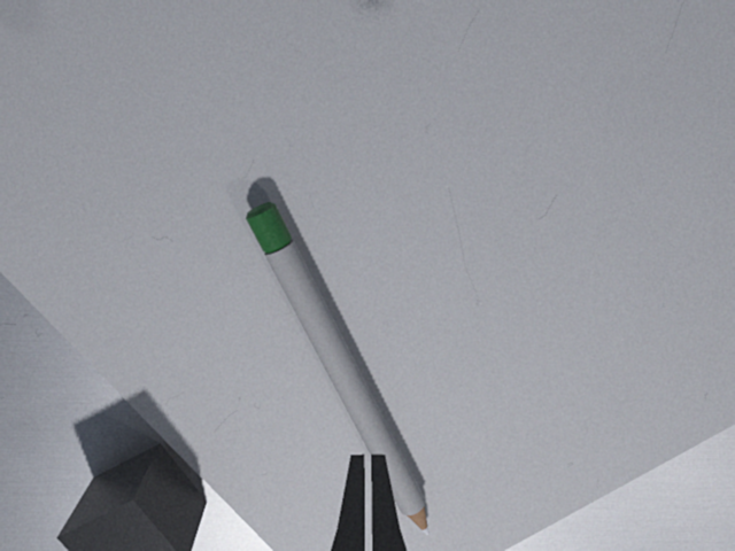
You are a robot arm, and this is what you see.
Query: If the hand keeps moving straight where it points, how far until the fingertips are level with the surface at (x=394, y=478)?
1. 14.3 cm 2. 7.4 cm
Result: 2
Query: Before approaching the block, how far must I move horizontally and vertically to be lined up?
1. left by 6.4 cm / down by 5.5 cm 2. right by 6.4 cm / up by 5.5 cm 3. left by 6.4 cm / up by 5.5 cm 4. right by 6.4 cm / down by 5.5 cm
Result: 1
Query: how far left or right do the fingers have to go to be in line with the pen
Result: left by 0.9 cm
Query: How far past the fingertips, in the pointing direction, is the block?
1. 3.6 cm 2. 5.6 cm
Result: 2
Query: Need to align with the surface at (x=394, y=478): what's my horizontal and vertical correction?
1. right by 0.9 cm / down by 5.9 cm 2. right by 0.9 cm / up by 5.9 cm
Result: 1
